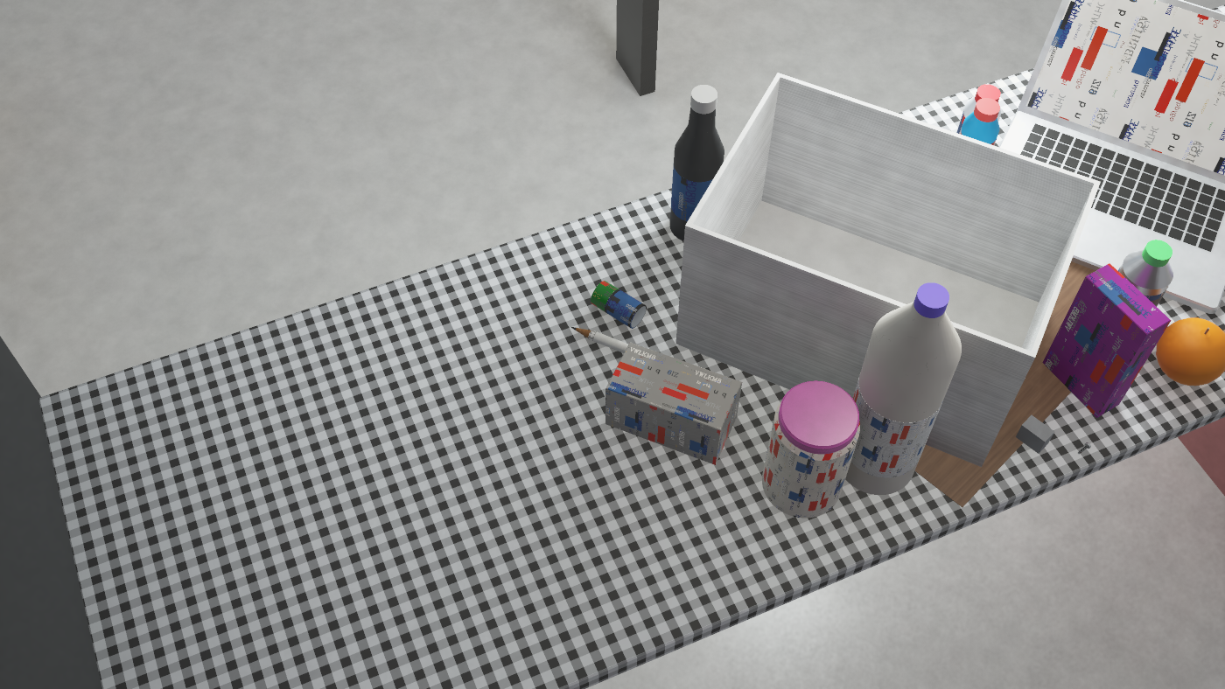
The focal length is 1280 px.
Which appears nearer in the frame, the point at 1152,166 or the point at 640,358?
the point at 640,358

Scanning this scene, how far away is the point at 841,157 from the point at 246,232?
171.5 centimetres

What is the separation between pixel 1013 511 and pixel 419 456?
144.0 centimetres

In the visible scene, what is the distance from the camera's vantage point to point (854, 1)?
331.8cm

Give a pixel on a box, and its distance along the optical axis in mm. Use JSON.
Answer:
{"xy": [1105, 339], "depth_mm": 1410}

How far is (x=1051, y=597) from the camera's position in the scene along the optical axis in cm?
237.6

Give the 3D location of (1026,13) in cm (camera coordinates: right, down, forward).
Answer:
(106.4, -85.0, 329.5)

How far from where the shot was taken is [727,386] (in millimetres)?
1418

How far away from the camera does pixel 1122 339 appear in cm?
138.6

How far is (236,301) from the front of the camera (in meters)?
2.757

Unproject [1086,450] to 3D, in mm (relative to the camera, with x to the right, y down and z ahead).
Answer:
(540, 121, 1462)

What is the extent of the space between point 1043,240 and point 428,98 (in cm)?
193.0

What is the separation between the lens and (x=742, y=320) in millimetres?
1445

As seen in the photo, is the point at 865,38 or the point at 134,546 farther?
the point at 865,38

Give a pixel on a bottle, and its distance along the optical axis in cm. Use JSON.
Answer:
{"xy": [695, 158], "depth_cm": 151.3}

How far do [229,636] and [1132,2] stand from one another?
134.1 centimetres

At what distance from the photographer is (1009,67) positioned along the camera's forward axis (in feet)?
10.433

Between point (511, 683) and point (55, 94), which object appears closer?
point (511, 683)

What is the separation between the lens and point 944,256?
5.227ft
